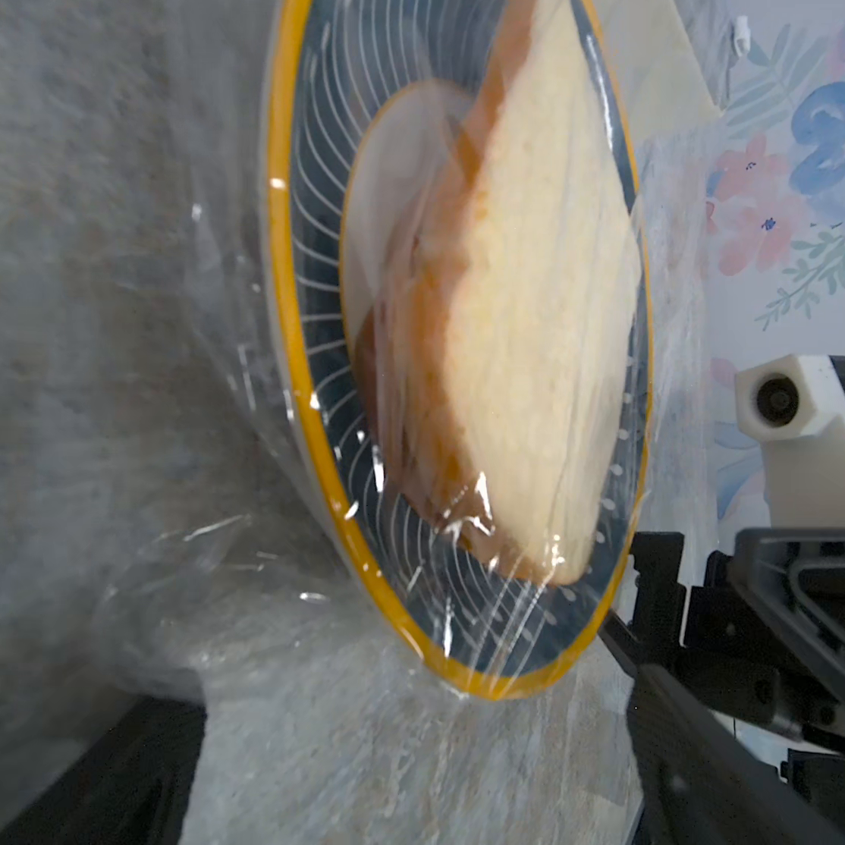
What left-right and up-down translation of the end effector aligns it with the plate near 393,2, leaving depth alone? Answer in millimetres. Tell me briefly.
6 millimetres left and 111 millimetres up, then it's aligned.
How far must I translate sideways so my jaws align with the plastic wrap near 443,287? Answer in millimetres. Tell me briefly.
5 millimetres right or so.
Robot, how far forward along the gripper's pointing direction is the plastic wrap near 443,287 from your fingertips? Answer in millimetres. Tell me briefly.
Roughly 39 millimetres ahead of the tips.
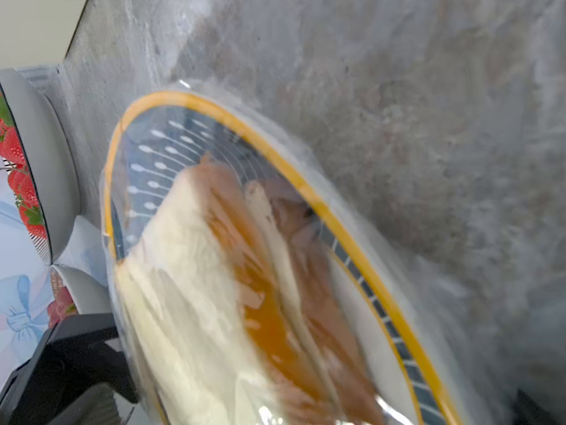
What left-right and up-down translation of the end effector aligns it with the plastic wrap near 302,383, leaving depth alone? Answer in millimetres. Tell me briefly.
3 millimetres left and 2 millimetres up, then it's aligned.
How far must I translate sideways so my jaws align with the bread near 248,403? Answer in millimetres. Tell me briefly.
18 millimetres left or so.
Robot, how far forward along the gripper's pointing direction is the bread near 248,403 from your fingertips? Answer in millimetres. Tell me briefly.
Roughly 7 millimetres ahead of the tips.
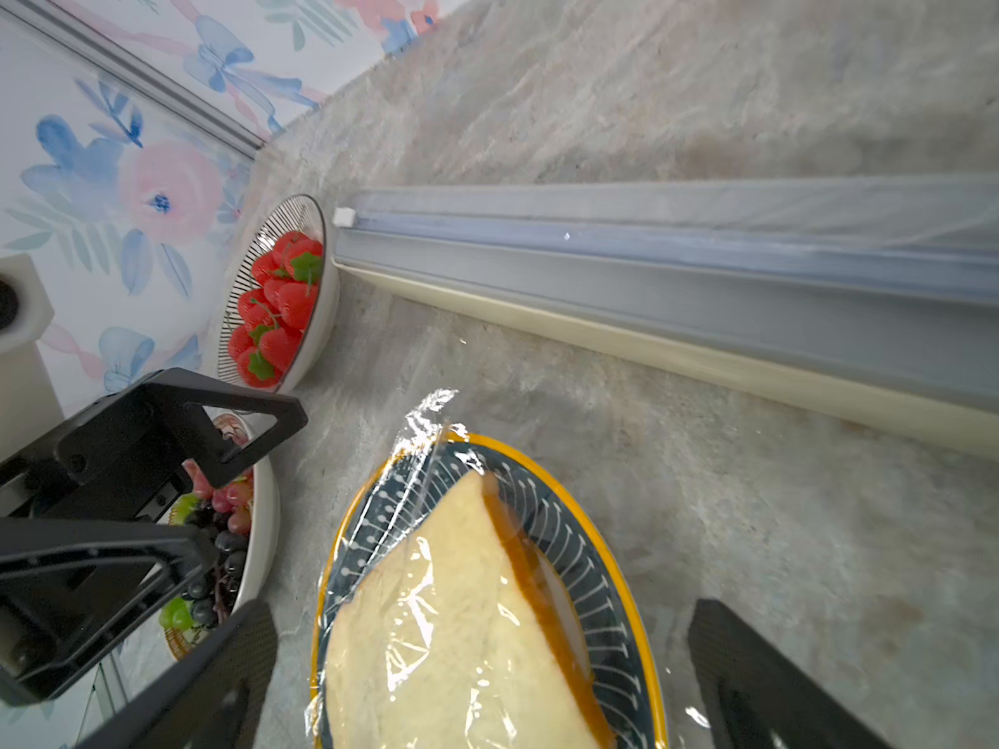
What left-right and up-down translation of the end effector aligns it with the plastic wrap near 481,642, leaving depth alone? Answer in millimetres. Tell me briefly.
6 millimetres left and 88 millimetres down, then it's aligned.
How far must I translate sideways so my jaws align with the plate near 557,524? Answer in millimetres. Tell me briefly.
26 millimetres right or so.
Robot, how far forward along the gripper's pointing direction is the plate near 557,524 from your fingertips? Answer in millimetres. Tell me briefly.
Roughly 73 millimetres ahead of the tips.
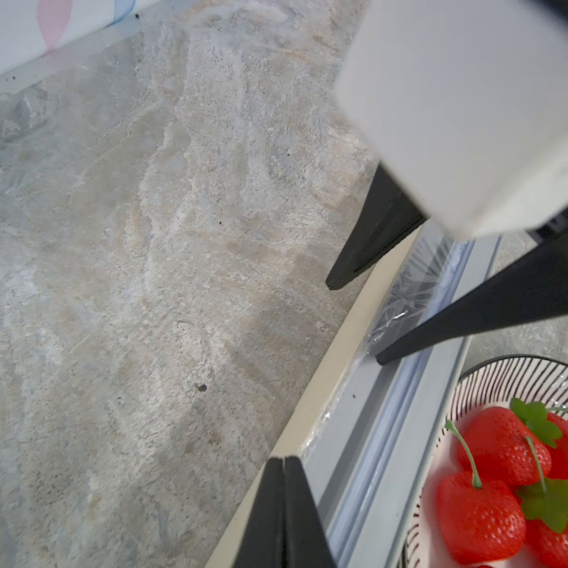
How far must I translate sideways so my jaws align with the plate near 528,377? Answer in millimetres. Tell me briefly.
154 millimetres right or so.
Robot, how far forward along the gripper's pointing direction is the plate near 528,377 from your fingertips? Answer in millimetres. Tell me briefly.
Roughly 92 millimetres ahead of the tips.
